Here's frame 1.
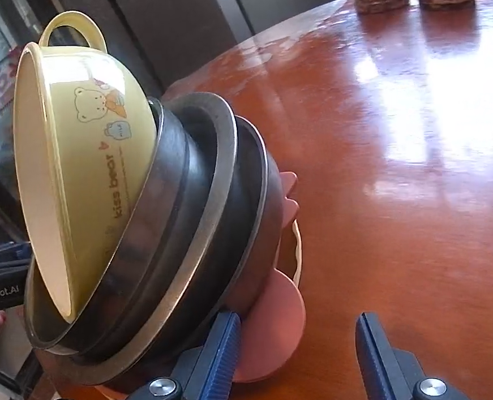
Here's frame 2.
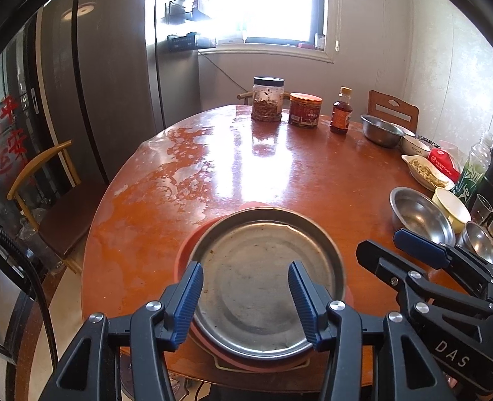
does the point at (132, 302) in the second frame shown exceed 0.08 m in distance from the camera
Yep.

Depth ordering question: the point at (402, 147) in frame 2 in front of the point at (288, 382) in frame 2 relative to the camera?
Nope.

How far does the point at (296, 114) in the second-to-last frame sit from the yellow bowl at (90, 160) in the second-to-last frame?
approx 0.244 m

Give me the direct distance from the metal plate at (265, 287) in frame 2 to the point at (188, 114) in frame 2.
Estimated: 1.256 m.

